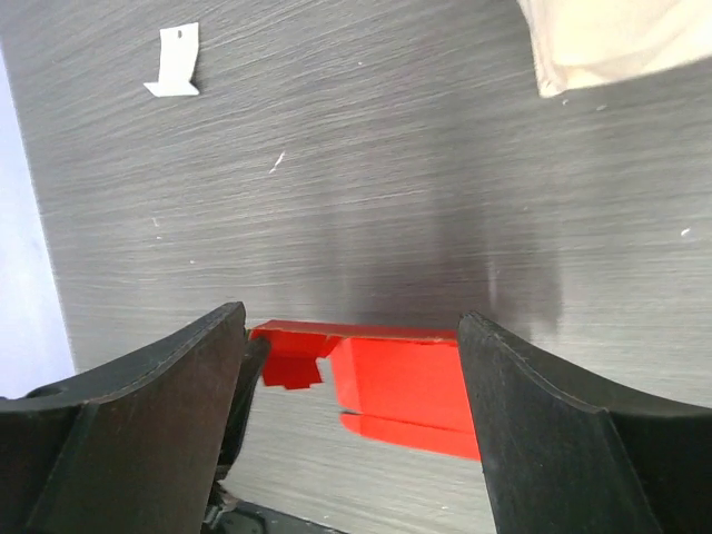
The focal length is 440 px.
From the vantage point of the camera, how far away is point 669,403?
0.07 meters

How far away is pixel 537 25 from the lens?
271mm

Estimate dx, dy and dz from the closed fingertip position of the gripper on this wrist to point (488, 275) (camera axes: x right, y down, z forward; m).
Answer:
(0.099, -0.012, 0.171)

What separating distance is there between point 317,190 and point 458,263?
13.6 cm

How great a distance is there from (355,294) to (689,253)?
236 mm

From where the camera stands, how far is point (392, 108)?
33.1 cm

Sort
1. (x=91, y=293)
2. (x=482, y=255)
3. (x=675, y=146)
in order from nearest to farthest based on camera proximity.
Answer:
(x=675, y=146) → (x=482, y=255) → (x=91, y=293)

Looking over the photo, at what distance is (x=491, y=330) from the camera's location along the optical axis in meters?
0.12

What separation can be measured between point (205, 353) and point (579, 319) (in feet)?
0.87

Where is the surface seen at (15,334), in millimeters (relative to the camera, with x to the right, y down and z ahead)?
(-491, 97, 617)

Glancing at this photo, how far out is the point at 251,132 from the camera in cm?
39.8

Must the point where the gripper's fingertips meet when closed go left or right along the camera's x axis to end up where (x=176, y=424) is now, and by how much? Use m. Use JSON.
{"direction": "left", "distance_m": 0.037}

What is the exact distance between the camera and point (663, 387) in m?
0.28

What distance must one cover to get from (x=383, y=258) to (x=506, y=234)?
10.0cm

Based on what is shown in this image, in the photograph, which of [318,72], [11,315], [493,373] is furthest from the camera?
[11,315]

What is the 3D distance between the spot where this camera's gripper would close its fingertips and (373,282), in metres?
0.22

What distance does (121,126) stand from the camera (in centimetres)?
48.1

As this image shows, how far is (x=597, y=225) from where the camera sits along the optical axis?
0.28 metres

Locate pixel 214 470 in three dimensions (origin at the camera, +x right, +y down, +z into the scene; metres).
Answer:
(-0.040, 0.057, 0.122)

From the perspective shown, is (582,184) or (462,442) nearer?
(582,184)

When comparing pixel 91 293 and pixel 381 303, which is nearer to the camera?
pixel 381 303

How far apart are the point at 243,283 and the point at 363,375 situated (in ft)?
0.50

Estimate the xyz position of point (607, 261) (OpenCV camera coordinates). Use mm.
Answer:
(163, -3, 282)

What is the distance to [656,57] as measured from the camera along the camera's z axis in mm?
232

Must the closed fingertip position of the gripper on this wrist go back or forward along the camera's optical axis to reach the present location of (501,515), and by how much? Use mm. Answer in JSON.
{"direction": "back", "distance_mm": 43}

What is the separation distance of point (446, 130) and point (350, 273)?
0.14 metres

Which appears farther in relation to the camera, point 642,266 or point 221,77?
point 221,77
